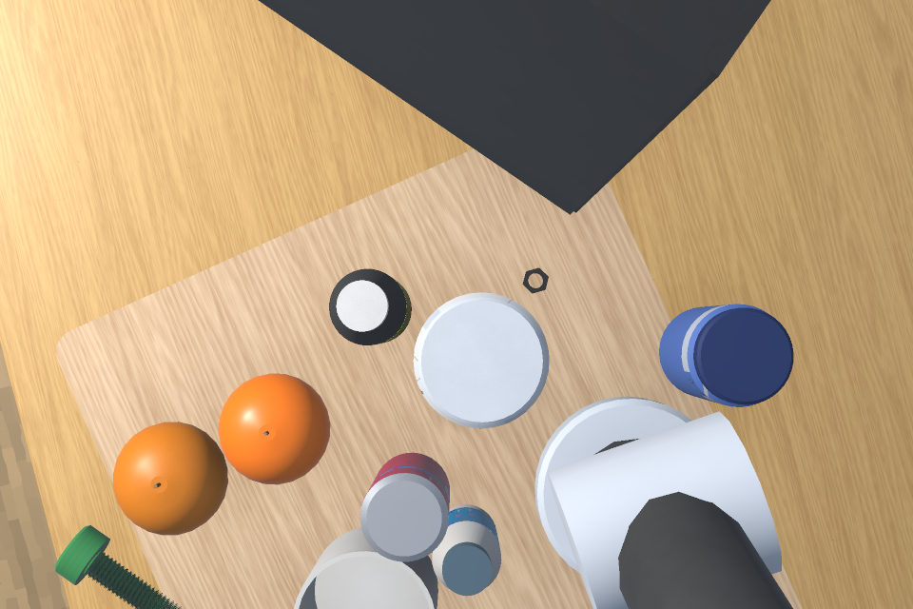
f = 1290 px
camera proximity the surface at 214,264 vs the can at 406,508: can at 406,508
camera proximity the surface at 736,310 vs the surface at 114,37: surface at 736,310
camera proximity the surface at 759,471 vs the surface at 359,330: surface at 359,330
